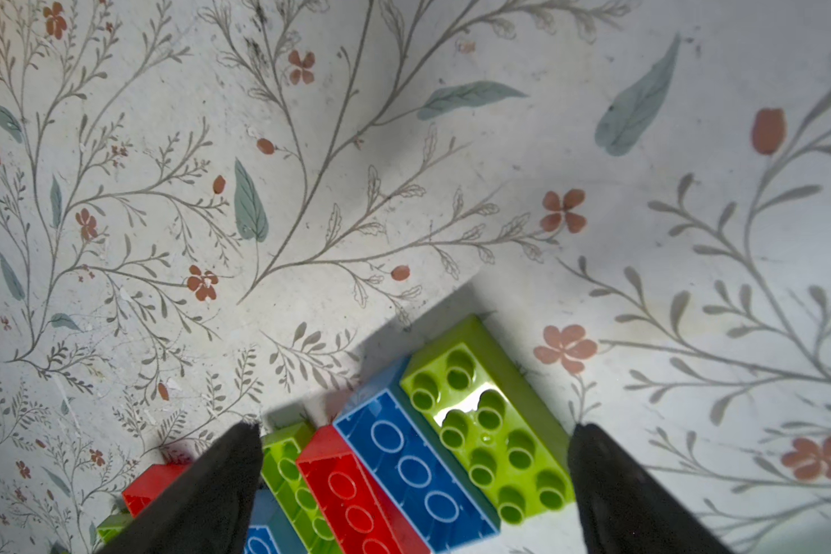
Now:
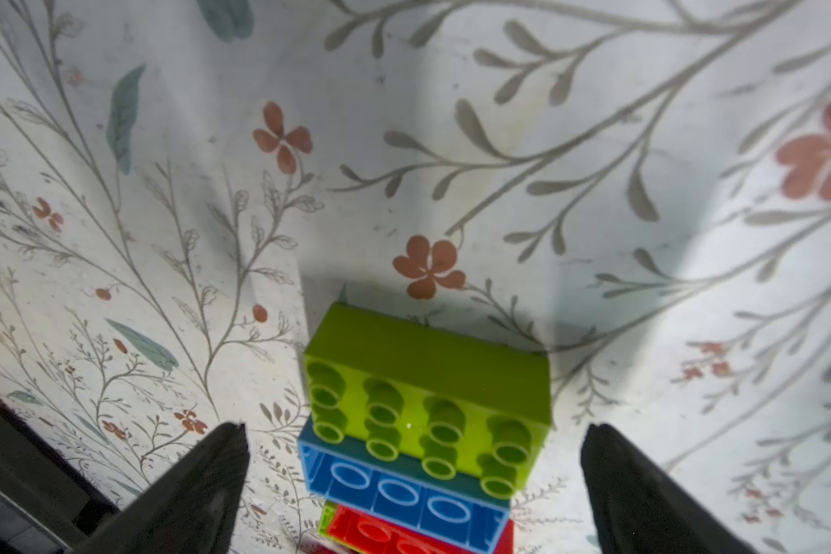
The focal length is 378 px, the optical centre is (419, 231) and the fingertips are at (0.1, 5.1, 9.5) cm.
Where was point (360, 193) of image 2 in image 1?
[575, 277]
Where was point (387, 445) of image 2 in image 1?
[461, 438]
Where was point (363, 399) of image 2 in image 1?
[475, 398]
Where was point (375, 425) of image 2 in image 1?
[468, 420]
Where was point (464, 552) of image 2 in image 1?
[415, 543]
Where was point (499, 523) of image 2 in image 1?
[478, 537]
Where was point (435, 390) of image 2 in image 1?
[530, 428]
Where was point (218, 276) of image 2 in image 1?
[400, 227]
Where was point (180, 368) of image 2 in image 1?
[260, 244]
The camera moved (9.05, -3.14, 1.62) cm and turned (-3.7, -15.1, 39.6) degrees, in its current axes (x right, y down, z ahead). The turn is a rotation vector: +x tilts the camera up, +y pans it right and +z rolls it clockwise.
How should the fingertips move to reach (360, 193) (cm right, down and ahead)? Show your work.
Same point in image 1: (575, 277)
Lens distortion: small
Corrected for the turn = (575, 277) rotated by (3.7, 15.1, -39.6) degrees = (685, 94)
Disparity in x = 685 - 360 = 325 px
Pixels from centre = 685 - 419 = 266 px
Depth = (focal length · move right - pixels from centre · move ahead) / disparity = (378 · 9.05 - 266 · 1.62) / 325 = (3420.9 - 430.92) / 325 = 2989.98 / 325 = 9.2 cm
Right of the camera = (x - centre x) · depth / focal length = (360 - 419) · 9.2 / 378 = -1.4 cm
Down from the camera = (y - centre y) · depth / focal length = (193 - 231) · 9.2 / 378 = -0.9 cm
Offset = (right, down, depth) - fingertips = (-1.4, -0.9, 9.2) - (0.1, 5.1, 9.5) = (-1.5, -6.0, -0.3) cm
Would closing now pinch that exact spot? no
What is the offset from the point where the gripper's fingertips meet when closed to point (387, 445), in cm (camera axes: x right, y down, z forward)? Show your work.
Same point in image 1: (461, 438)
Lens distortion: small
Corrected for the turn = (461, 438) rotated by (3.7, 15.1, -39.6) degrees = (686, 316)
Disparity in x = 686 - 387 = 299 px
Pixels from centre = 686 - 419 = 267 px
Depth = (focal length · move right - pixels from centre · move ahead) / disparity = (378 · 9.05 - 267 · 1.62) / 299 = (3420.9 - 432.54) / 299 = 2988.36 / 299 = 10.0 cm
Right of the camera ≈ -0.9 cm
Down from the camera ≈ 5.3 cm
Offset = (right, down, depth) - fingertips = (-0.9, 5.3, 10.0) - (0.1, 5.1, 9.5) = (-1.0, 0.2, 0.5) cm
Would closing now pinch that exact spot? yes
